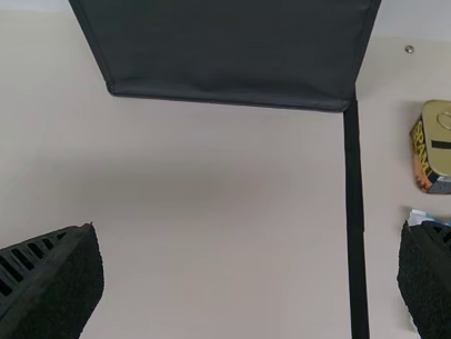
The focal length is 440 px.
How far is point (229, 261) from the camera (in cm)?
44.9
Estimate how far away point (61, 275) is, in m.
0.093
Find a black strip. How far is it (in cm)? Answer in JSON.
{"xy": [351, 121], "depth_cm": 53.4}
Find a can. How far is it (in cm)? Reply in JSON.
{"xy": [442, 136], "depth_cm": 48.1}
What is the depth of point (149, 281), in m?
0.435
